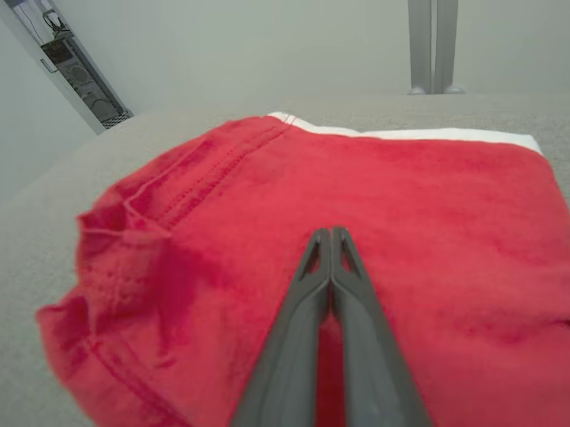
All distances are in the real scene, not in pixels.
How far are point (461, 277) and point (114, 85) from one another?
1.21 meters

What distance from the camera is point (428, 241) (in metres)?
0.10

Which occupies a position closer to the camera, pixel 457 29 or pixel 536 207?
pixel 536 207

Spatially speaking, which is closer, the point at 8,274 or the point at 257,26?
the point at 8,274

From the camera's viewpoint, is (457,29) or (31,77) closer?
(457,29)

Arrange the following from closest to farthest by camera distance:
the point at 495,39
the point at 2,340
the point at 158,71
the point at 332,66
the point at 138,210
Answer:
the point at 138,210, the point at 2,340, the point at 495,39, the point at 332,66, the point at 158,71

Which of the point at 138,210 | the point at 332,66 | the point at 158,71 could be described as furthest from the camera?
the point at 158,71

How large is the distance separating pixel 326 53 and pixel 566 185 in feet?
1.81

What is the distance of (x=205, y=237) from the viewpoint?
0.12m

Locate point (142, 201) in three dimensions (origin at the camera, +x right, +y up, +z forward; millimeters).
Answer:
(-60, 5, 133)

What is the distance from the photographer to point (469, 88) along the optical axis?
49.8 cm

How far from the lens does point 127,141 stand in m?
0.41

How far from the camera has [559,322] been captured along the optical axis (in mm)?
76

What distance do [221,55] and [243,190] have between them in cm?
71.3

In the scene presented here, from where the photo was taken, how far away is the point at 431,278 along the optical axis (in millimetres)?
91

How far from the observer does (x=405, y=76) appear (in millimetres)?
543

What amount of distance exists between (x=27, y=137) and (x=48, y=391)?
811mm

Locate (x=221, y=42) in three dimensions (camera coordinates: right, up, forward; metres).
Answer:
(-0.147, 0.400, 0.702)

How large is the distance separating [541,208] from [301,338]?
0.11 m

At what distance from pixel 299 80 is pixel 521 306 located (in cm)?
67.8

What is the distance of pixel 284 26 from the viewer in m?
0.60

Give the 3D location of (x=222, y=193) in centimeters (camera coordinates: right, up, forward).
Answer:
(-2.7, 0.9, 13.5)

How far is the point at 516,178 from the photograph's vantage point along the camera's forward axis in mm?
115
